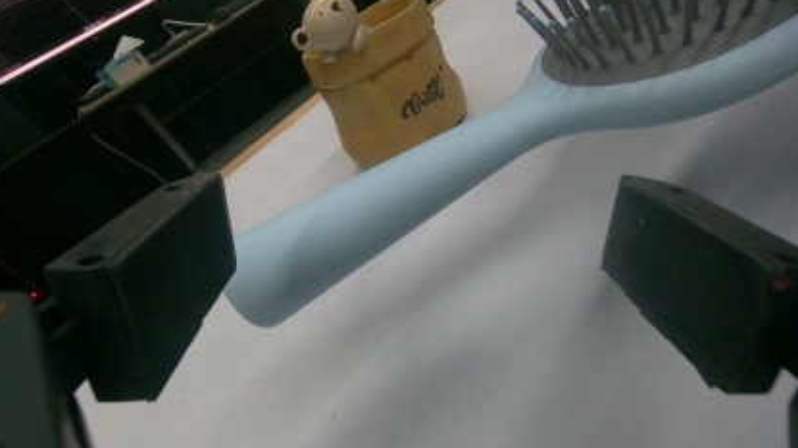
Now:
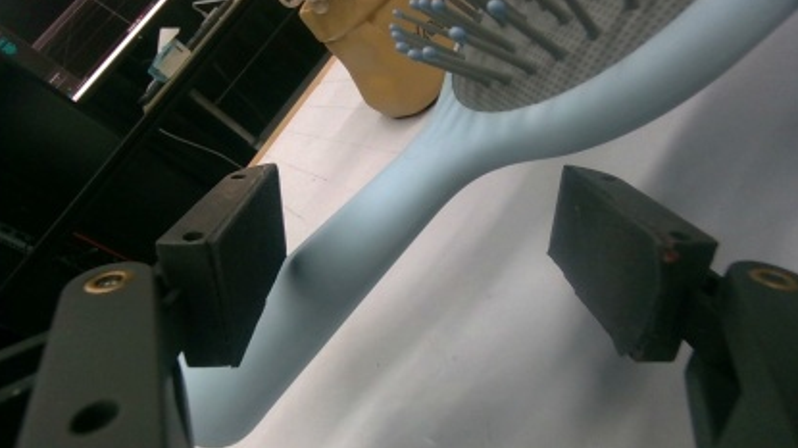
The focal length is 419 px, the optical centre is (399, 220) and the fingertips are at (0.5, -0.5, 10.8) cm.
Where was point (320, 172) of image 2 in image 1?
[283, 209]
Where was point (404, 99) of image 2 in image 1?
[384, 153]
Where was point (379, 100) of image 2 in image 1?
[358, 152]
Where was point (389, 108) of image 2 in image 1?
[366, 161]
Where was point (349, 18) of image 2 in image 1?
[352, 72]
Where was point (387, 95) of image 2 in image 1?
[367, 147]
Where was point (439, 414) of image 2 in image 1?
out of view
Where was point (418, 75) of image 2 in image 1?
[403, 136]
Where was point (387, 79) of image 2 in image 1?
[372, 133]
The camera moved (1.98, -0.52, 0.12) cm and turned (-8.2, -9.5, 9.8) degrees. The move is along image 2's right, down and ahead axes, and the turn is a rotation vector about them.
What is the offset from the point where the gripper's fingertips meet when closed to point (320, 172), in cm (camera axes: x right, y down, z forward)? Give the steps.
Match in image 1: (283, 209)
Lens distortion: small
Corrected for the turn = (283, 209) rotated by (8.2, 9.5, -9.8) degrees = (349, 164)
Shift in x = 349 - 320 = 29 px
Pixels from centre = 349 - 399 = -50 px
Depth = (focal length * move right - pixels from centre * move ahead) / shift = (419 * 1.98 - (-50) * 0.12) / 29 = (829.62 - (-6)) / 29 = 835.62 / 29 = 28.8 cm
Right of the camera = (x - centre x) * depth / focal length = (320 - 399) * 28.8 / 419 = -5.4 cm
Down from the camera = (y - centre y) * depth / focal length = (172 - 220) * 28.8 / 419 = -3.3 cm
Offset = (right, down, depth) - fingertips = (-5.4, -3.3, 28.8) - (0.5, -0.5, 10.8) = (-5.9, -2.8, 18.0) cm
Is that point where the fingertips would close? no
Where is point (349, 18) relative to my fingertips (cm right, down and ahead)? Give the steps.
Match in image 1: (352, 72)
Lens distortion: small
Corrected for the turn = (352, 72) rotated by (8.2, 9.5, -9.8) degrees = (390, 8)
Shift in x = 390 - 349 = 41 px
Pixels from centre = 390 - 399 = -9 px
Depth = (focal length * move right - pixels from centre * move ahead) / shift = (419 * 1.98 - (-9) * 0.12) / 41 = (829.62 - (-1.08)) / 41 = 830.7 / 41 = 20.3 cm
Right of the camera = (x - centre x) * depth / focal length = (349 - 399) * 20.3 / 419 = -2.4 cm
Down from the camera = (y - centre y) * depth / focal length = (18 - 220) * 20.3 / 419 = -9.8 cm
Offset = (right, down, depth) - fingertips = (-2.4, -9.8, 20.3) - (0.5, -0.5, 10.8) = (-2.9, -9.3, 9.5) cm
Is that point where the fingertips would close? no
